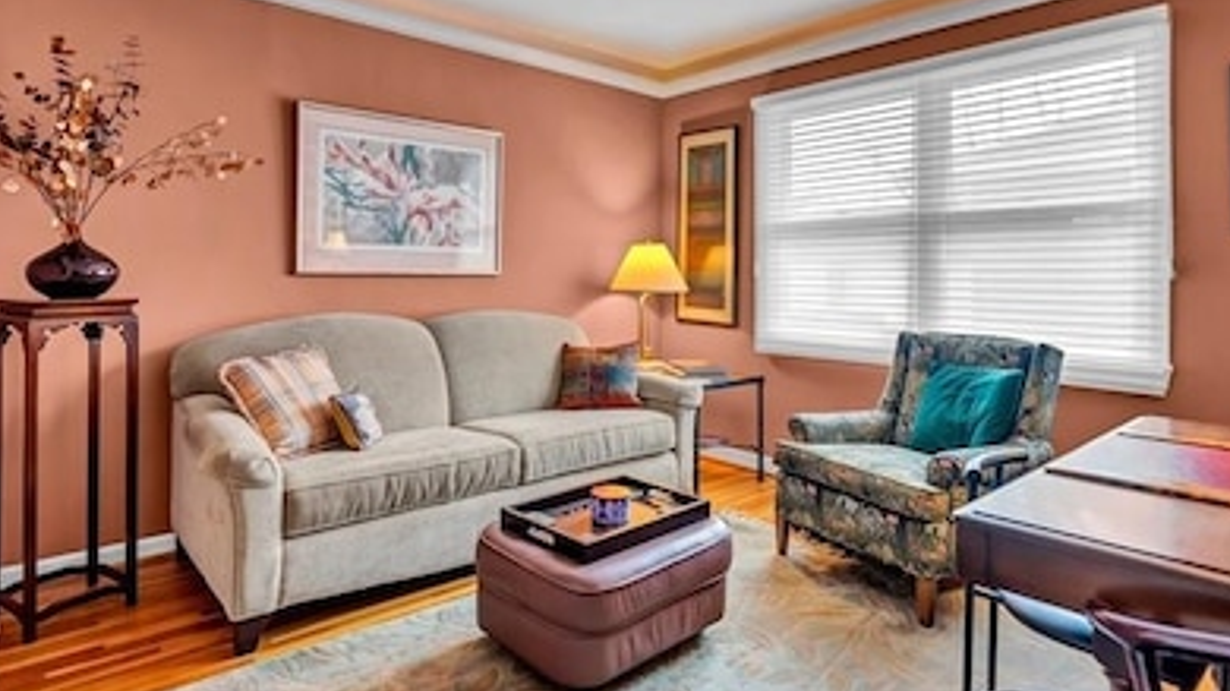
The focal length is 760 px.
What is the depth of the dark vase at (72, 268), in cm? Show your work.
Opposite edges: (23, 269), (120, 269)
True span ≈ 33.5 cm
Span in pixels = 120 - 23 = 97 px
Distance from the camera = focal length × true span / span in pixels = 760 × 33.5 / 97 = 262.5 cm
